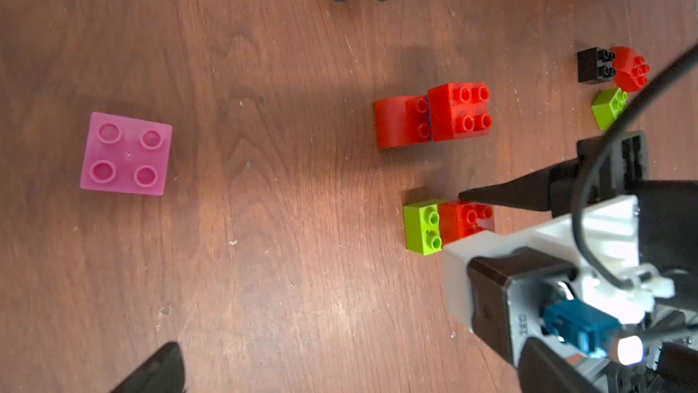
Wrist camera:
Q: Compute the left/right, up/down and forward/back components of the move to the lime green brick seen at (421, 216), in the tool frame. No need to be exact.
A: 5 cm to the right; 6 cm down; 13 cm forward
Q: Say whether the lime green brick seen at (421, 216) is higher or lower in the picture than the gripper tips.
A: higher
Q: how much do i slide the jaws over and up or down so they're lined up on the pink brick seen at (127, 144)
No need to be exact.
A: 10 cm to the left; 2 cm up
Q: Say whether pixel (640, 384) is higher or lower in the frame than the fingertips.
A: lower
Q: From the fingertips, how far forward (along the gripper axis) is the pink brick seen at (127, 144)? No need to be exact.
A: 8 cm
